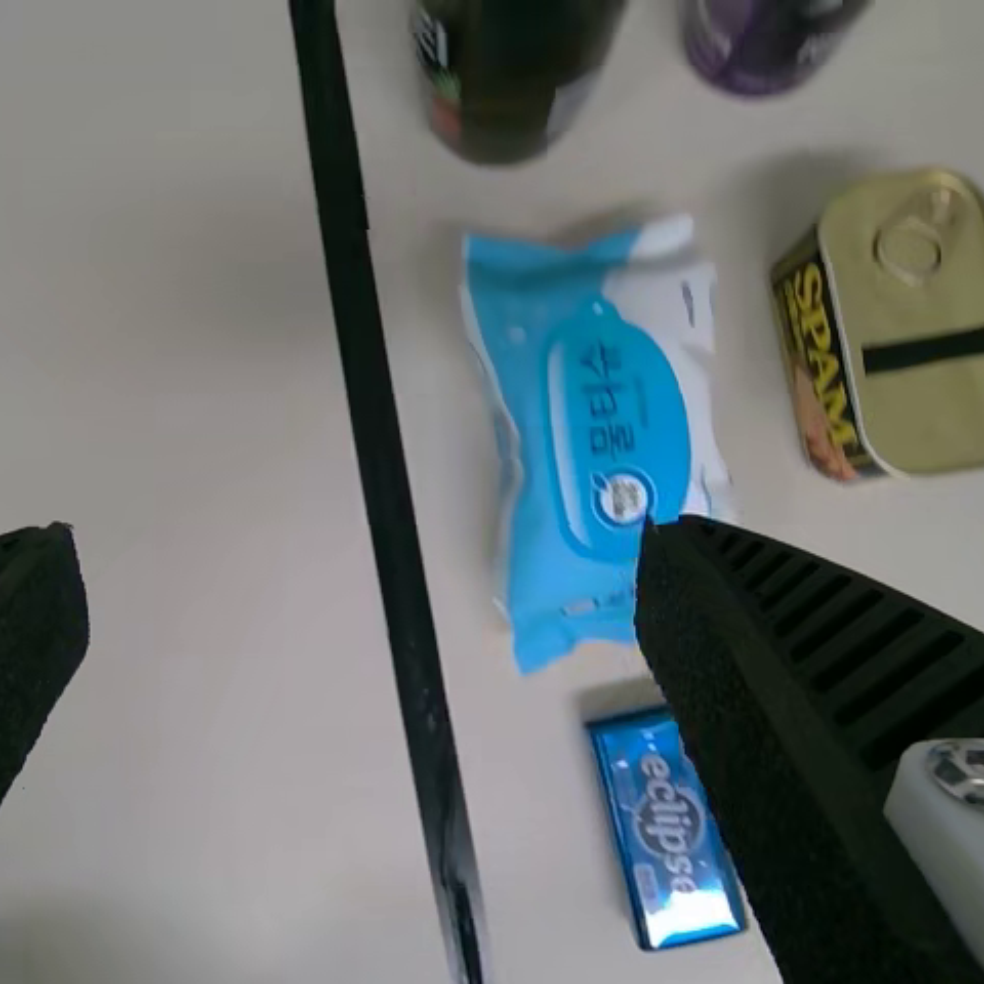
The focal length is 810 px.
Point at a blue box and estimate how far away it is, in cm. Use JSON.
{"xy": [677, 870], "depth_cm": 28.5}
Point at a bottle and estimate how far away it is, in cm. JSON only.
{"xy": [509, 66], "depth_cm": 24.8}
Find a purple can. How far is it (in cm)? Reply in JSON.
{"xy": [751, 46], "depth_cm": 29.3}
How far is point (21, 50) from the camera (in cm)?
33.2
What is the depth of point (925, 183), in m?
0.275
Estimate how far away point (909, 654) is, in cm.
7.9
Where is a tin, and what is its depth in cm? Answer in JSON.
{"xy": [905, 370], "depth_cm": 27.3}
